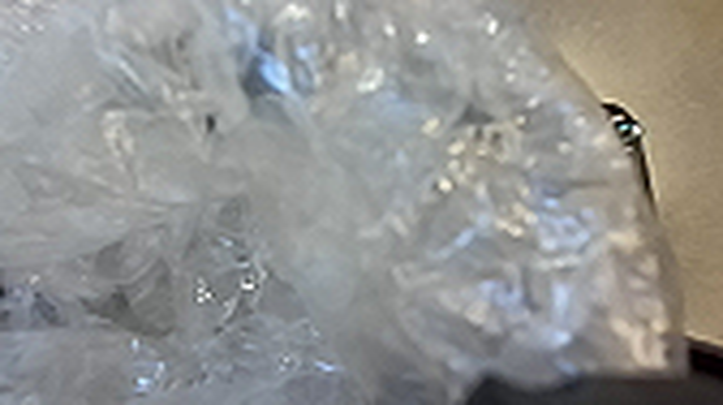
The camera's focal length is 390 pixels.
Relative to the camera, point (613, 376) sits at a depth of 6.7 cm.
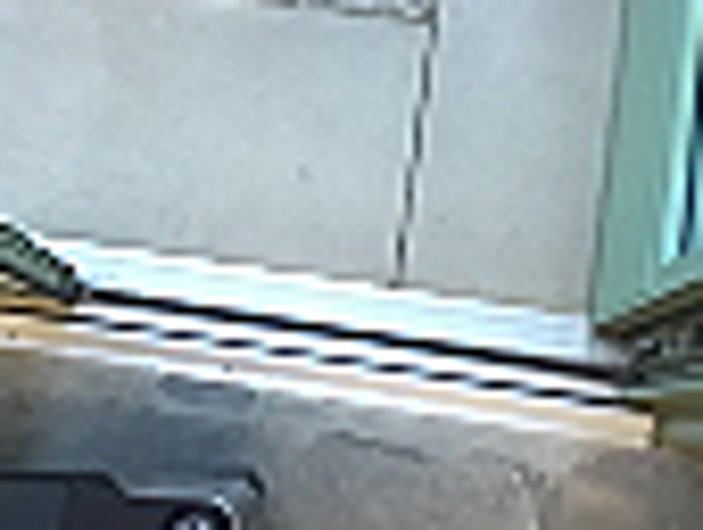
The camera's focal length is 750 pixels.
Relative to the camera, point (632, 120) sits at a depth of 114.9 cm.
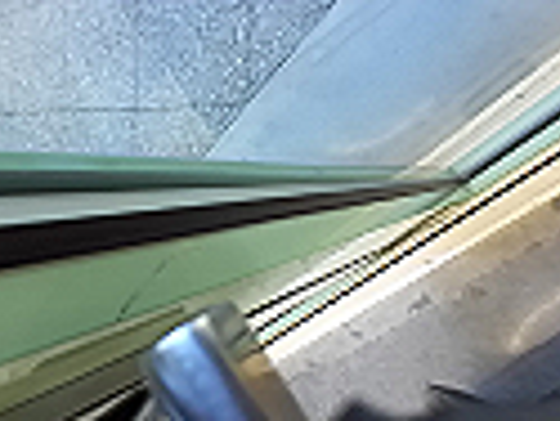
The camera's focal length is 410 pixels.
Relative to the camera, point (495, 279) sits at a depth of 94.3 cm.
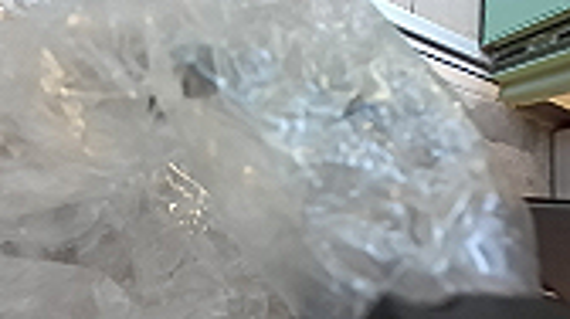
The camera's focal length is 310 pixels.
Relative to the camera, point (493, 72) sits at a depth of 110.8 cm.
